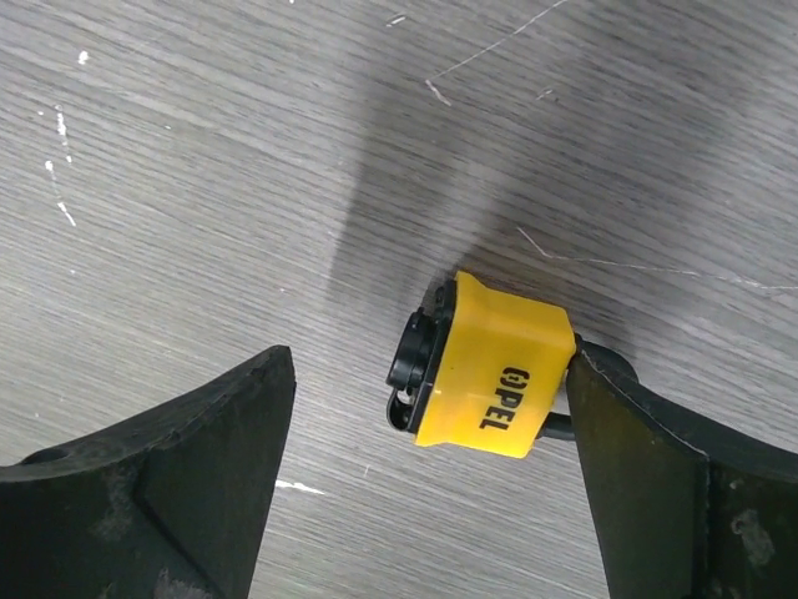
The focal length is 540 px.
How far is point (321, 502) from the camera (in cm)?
22.6
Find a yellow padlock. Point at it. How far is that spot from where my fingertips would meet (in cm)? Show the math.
Where the fingertips would meet: at (429, 362), depth ≈ 14.9 cm
Yellow padlock: at (486, 350), depth ≈ 13.8 cm
Ahead = object depth - fingertip depth = 13.8 - 14.9 = -1.1 cm
Right of the fingertips ≈ 1.5 cm
Down from the fingertips ≈ -0.4 cm
Straight-line distance = sqrt(ahead^2 + right^2 + down^2) = sqrt((-1.1)^2 + 1.5^2 + (-0.4)^2) = 1.9 cm
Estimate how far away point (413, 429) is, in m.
0.15
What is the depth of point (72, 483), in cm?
6.0
